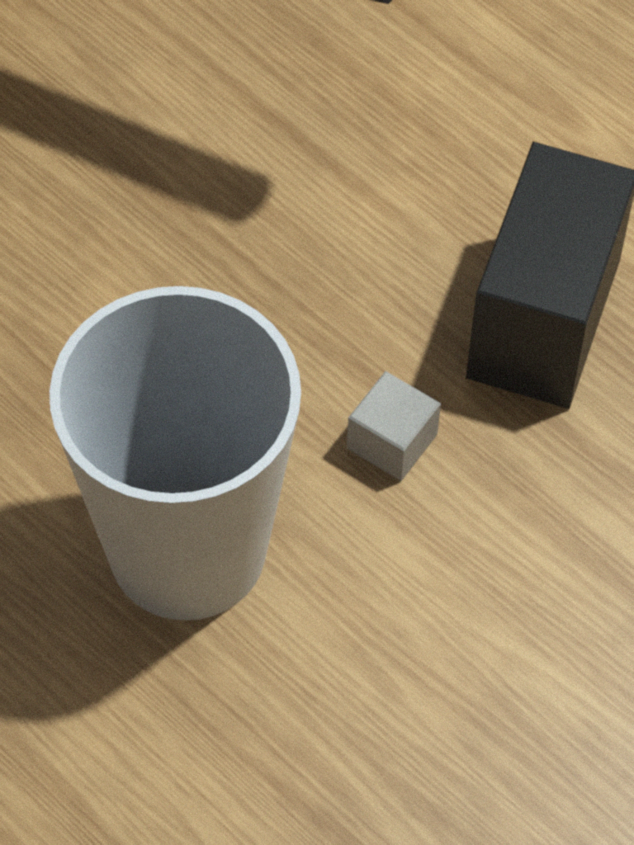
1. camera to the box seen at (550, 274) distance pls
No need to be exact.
about 81 cm
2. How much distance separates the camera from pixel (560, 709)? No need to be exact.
about 79 cm
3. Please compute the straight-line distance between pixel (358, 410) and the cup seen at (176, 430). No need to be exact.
about 6 cm
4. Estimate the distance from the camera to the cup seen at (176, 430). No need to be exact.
about 80 cm
